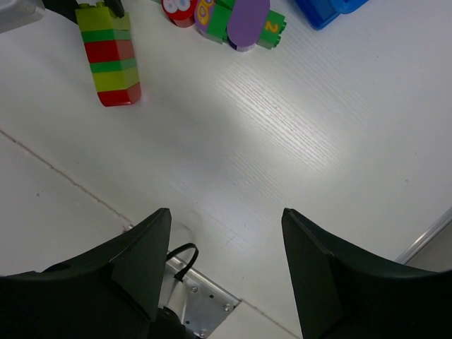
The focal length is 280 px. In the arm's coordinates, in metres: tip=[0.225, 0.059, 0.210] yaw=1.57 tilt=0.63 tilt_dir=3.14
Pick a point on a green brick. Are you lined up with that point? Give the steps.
Green brick: pixel (107, 34)
Spot straight below the gripper: (226, 151)
Error right in the picture ≈ -0.116 m
Error up in the picture ≈ 0.127 m
Picture right, in the arm's axes = (cos(yaw), sin(yaw)) = (cos(1.57), sin(1.57)) = (0.001, 1.000)
Picture up, in the arm's axes = (-sin(yaw), cos(yaw)) = (-1.000, 0.001)
Move = error right · picture right + error up · picture up = -0.116 · (0.001, 1.000) + 0.127 · (-1.000, 0.001) = (-0.127, -0.116) m
Goal = tip + move = (0.225, 0.059) + (-0.127, -0.116) = (0.098, -0.057) m
Length of the move = √((-0.127)² + (-0.116)²) = 0.172 m
Lined up (within 0.02 m)? 0.172 ≥ 0.02, so no
